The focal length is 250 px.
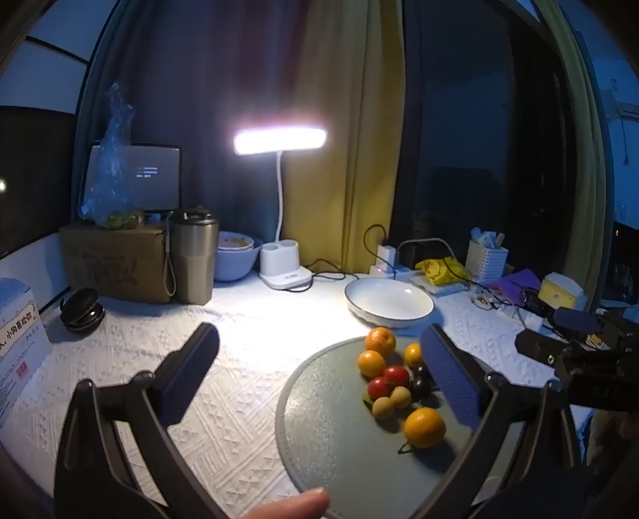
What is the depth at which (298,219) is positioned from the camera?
22.14 inches

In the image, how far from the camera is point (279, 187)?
1.502ft

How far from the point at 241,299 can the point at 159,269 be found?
0.163 m

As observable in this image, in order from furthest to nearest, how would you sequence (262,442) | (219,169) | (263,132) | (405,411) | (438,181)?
(438,181) → (219,169) → (263,132) → (405,411) → (262,442)

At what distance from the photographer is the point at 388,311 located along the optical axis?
445 mm

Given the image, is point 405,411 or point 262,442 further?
point 405,411

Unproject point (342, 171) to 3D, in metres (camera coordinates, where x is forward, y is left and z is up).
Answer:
(0.505, -0.054, 0.189)

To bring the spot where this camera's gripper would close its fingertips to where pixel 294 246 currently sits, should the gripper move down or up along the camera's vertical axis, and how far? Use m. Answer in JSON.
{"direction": "up", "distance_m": 0.061}

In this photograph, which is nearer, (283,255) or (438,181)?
(283,255)

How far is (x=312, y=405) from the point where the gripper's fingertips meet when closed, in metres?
0.162

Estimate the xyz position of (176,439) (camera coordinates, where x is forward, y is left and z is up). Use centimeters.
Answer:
(15.5, 13.4, -17.2)

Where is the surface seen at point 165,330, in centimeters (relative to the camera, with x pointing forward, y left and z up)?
(30.7, 23.1, -10.9)

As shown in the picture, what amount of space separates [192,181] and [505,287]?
826 millimetres

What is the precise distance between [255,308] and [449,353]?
0.374 meters

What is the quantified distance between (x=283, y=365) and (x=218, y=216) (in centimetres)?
41.5

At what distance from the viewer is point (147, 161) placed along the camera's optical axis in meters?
0.412

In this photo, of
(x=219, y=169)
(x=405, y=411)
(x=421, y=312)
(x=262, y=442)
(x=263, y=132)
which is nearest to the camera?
(x=262, y=442)

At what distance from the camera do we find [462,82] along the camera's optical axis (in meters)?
0.568

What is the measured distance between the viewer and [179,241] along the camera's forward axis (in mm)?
340

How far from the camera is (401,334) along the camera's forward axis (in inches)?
14.83

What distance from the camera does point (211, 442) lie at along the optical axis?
0.165m

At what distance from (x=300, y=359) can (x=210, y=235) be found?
0.236m

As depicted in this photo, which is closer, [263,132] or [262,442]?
[262,442]

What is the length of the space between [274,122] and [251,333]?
1.444 ft

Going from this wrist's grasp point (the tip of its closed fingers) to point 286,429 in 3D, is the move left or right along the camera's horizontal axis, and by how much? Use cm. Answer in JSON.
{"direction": "left", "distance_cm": 3.0}

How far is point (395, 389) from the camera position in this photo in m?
0.234

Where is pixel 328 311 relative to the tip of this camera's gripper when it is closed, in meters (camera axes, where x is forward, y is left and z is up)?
(0.308, -0.019, -0.063)
